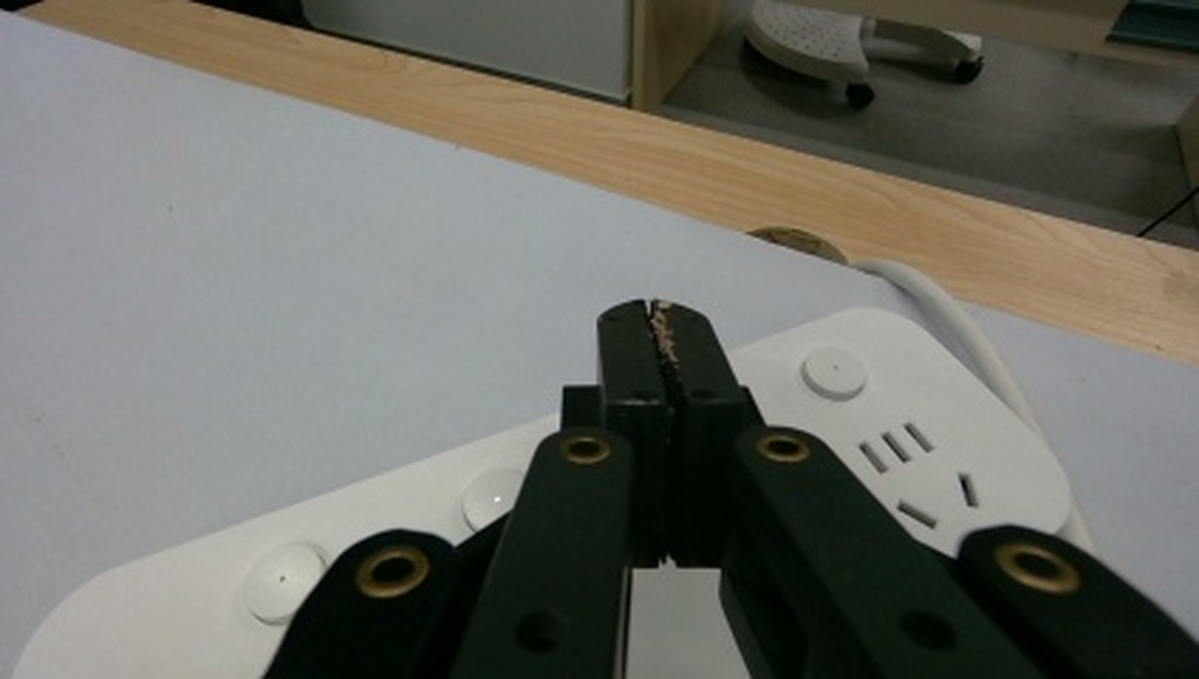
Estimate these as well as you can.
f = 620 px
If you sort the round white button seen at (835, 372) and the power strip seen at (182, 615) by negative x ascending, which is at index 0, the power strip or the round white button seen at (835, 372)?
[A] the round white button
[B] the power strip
[A] the round white button
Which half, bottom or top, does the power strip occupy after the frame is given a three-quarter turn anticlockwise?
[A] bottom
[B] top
[B] top
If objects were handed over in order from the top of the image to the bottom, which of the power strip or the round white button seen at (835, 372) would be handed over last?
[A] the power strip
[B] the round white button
[A] the power strip
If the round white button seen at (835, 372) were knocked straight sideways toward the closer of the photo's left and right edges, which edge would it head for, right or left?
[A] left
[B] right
[B] right
